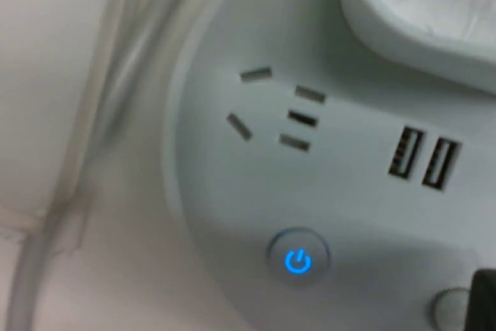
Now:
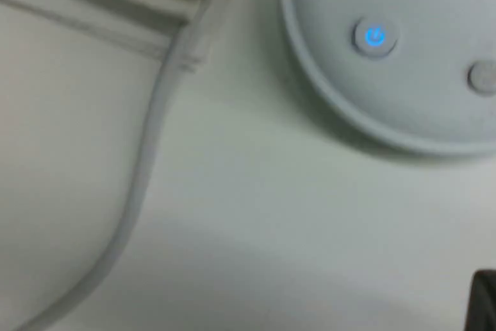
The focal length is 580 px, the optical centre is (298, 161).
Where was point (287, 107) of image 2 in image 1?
[197, 298]
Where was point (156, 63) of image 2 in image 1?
[15, 248]
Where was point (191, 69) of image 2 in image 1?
[63, 255]
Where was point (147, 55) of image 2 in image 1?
[3, 238]
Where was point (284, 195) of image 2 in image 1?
out of view
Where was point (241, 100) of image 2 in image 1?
[135, 291]
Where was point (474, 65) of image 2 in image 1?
[440, 296]
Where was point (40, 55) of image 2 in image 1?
out of view
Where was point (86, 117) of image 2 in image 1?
out of view
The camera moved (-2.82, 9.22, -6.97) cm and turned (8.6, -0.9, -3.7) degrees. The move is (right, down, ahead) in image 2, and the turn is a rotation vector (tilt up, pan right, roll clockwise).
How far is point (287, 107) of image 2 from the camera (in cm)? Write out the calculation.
Match in image 1: (197, 298)
Lens distortion: small
Corrected for the turn = (197, 298) rotated by (-8.6, 0.9, 3.7) degrees = (190, 386)
Shift in y = 386 - 107 = 279 px
Pixels from centre = 386 - 161 = 225 px
Depth = (focal length * move down - pixels from centre * move ahead) / shift = (580 * 9.22 - 225 * (-6.97)) / 279 = (5347.6 - (-1568.25)) / 279 = 6915.85 / 279 = 24.8 cm
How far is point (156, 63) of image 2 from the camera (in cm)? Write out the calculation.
Match in image 1: (15, 248)
Lens distortion: small
Corrected for the turn = (15, 248) rotated by (-8.6, 0.9, 3.7) degrees = (9, 320)
Shift in y = 320 - 63 = 257 px
Pixels from centre = 320 - 161 = 159 px
Depth = (focal length * move down - pixels from centre * move ahead) / shift = (580 * 9.22 - 159 * (-6.97)) / 257 = (5347.6 - (-1108.23)) / 257 = 6455.83 / 257 = 25.1 cm
